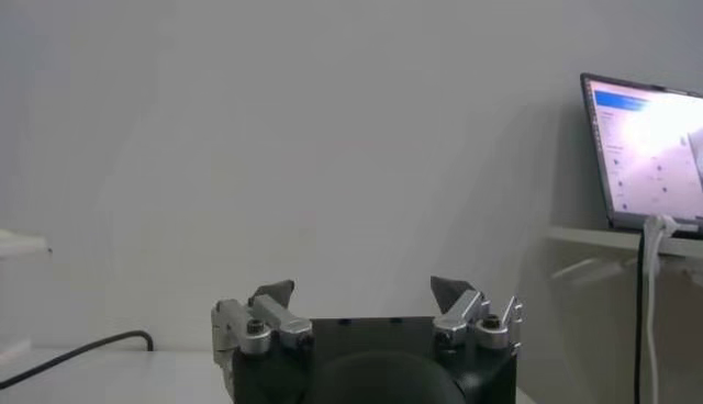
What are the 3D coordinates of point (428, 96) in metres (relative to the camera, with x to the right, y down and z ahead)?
(0.115, -0.173, 0.556)

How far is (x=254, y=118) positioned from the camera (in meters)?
0.515

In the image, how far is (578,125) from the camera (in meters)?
0.599

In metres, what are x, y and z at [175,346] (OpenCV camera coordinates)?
(-0.249, 0.192, 0.500)

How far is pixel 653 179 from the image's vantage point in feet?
1.731

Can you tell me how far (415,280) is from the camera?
1.817 ft

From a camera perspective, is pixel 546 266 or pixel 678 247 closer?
pixel 678 247

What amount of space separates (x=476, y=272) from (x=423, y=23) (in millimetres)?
395

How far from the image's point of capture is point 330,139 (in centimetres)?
53.2

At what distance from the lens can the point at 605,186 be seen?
50.6 centimetres

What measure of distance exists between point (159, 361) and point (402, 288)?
345 millimetres

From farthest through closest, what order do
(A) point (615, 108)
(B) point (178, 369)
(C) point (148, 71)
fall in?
(A) point (615, 108)
(C) point (148, 71)
(B) point (178, 369)

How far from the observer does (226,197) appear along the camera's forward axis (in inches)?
20.09

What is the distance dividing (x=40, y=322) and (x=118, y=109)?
0.993ft

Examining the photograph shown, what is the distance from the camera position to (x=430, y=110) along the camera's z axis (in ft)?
1.825

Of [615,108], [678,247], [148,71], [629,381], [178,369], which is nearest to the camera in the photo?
[678,247]

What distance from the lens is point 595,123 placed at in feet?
1.772

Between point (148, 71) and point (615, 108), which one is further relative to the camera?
point (615, 108)

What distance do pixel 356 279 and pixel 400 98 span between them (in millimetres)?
281

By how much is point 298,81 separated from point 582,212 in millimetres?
505

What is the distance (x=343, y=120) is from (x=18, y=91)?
1.403 ft

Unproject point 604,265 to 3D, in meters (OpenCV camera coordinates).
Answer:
(0.332, 0.075, 0.475)

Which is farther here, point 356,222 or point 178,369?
point 356,222
